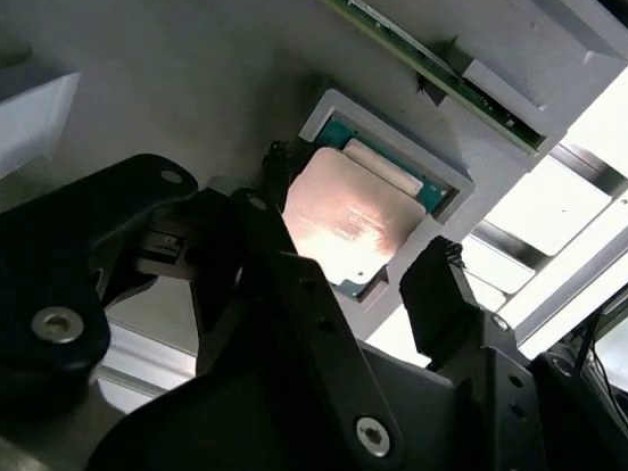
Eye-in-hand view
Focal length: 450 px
In this image, the depth of the green memory stick at (x=416, y=55) is roughly twelve centimetres.
The cpu at (x=348, y=215) has a depth from the camera of fifteen centimetres.
Seen from the camera, point (x=457, y=107) lies at a depth of twelve centimetres.
